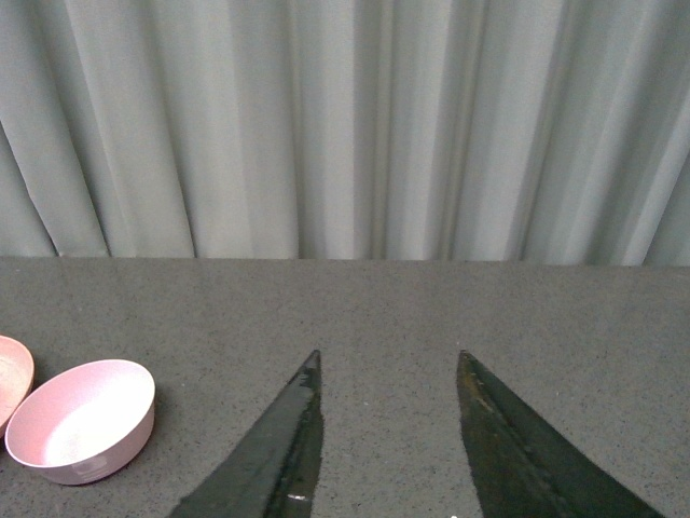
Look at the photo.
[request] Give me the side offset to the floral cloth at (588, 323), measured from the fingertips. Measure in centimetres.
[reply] This image doesn't seem to have a floral cloth in it.
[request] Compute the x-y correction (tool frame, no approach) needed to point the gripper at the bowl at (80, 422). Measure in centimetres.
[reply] left 27.3 centimetres / down 27.9 centimetres
